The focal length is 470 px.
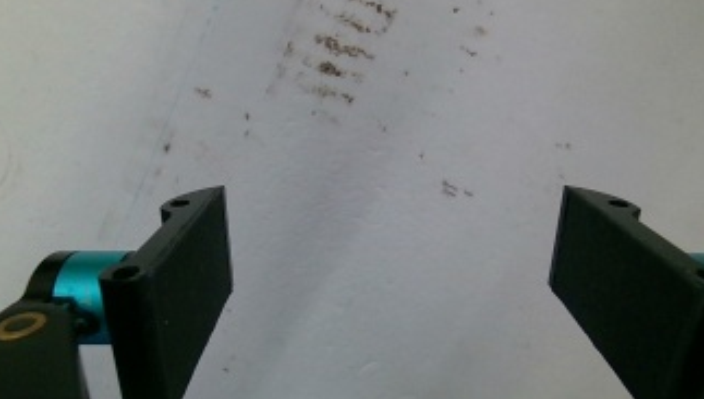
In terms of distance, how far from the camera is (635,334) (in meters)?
0.082

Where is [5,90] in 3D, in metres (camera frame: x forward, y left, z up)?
(0.223, 0.164, 0.052)

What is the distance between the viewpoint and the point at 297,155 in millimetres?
228

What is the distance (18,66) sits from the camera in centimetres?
22.2

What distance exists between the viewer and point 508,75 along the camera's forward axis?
8.83 inches

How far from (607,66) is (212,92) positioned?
0.614ft

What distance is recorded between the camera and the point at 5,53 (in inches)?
8.71

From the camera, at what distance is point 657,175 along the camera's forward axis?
23.0 centimetres

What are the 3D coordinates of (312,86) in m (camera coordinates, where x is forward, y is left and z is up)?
(0.224, 0.018, 0.053)

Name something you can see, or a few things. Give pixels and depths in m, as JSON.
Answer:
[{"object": "smudges", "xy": [343, 38], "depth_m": 0.222}]

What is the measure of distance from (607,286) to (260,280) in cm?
17.5

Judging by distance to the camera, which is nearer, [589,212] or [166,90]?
[589,212]

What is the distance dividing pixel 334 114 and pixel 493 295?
0.392 feet

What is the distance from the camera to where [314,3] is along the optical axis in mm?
220

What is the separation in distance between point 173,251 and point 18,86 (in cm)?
20.4

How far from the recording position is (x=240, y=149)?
0.746 ft

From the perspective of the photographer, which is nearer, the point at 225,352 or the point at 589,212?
the point at 589,212
